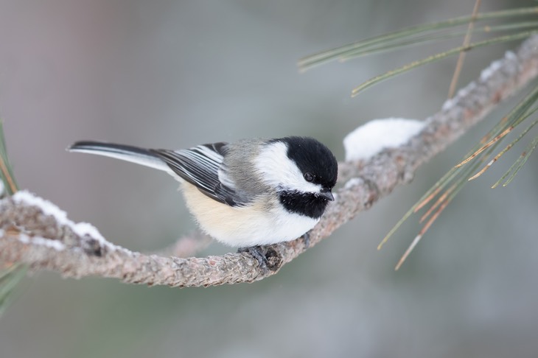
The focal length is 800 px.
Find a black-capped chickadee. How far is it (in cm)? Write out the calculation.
Pixel: (244, 185)
Endpoints: (69, 149), (332, 198)
Size in the image = √((332 - 69)² + (198 - 149)²) = 268 px
True size ≈ 11.5 cm
Distance from the camera = focal length × true size / size in the image = 800 × 11.5 / 268 = 34.3 cm
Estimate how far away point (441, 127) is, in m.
0.345
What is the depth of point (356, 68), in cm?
41.3
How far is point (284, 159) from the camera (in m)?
0.342
